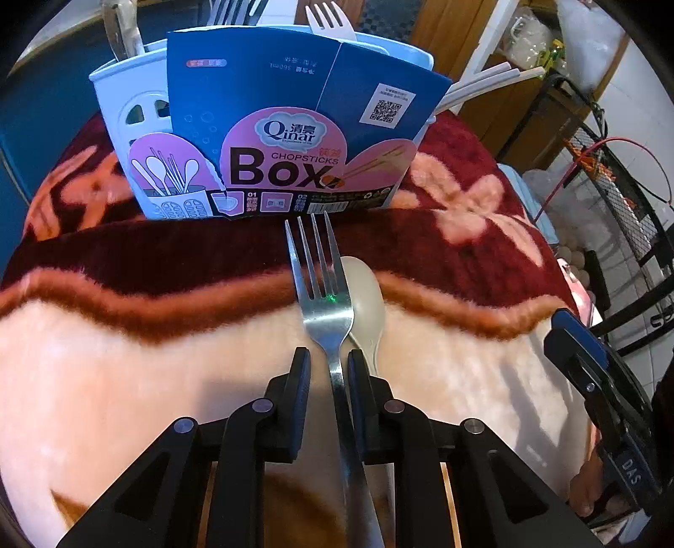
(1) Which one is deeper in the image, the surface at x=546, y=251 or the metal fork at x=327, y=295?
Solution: The surface at x=546, y=251 is more distant.
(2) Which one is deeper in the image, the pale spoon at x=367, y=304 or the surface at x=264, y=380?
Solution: The pale spoon at x=367, y=304 is more distant.
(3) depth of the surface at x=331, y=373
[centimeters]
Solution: Close to 11.8 cm.
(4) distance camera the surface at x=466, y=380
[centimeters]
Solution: That's 13.2 cm.
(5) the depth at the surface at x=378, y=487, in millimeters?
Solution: The camera is 98 mm from the surface at x=378, y=487.
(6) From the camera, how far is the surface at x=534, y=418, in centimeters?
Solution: Estimated at 12.6 cm.
